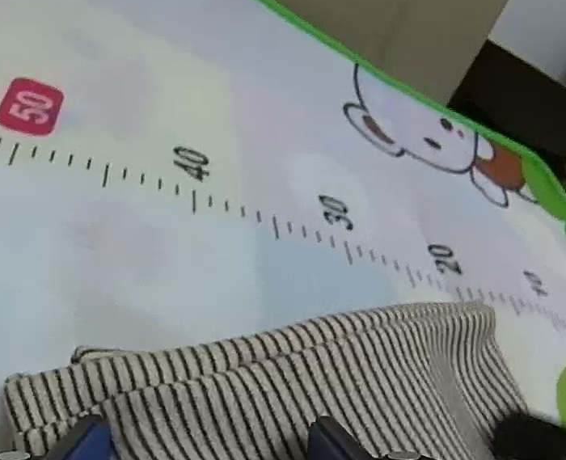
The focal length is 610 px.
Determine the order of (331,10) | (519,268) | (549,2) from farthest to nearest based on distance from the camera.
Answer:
(549,2) > (331,10) > (519,268)

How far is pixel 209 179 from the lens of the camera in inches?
13.81

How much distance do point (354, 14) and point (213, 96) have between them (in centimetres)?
25.2

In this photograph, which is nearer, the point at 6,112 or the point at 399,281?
the point at 6,112

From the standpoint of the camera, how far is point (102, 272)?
0.838ft

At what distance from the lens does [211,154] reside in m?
0.374

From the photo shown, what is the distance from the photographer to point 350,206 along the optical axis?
1.345 feet

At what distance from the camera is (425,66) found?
70.2cm

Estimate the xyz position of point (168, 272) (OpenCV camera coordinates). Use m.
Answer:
(-0.053, 0.019, 0.276)

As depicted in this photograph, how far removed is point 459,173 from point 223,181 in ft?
1.024

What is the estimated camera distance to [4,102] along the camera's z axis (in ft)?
1.029

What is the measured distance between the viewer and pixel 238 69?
474 millimetres

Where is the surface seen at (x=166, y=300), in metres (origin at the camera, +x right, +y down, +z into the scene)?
(-0.051, 0.031, 0.262)

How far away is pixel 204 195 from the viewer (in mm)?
336

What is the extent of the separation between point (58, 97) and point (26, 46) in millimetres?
53

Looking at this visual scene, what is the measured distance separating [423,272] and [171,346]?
0.210 meters

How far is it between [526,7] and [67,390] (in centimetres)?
90.8

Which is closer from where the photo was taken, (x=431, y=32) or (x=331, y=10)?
(x=331, y=10)

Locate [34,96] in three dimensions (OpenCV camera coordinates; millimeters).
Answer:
(-144, -81, 330)

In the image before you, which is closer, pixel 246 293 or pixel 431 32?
pixel 246 293

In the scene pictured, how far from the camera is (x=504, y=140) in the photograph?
0.668 meters

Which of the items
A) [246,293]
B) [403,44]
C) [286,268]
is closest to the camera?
[246,293]

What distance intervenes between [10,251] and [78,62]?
0.184m
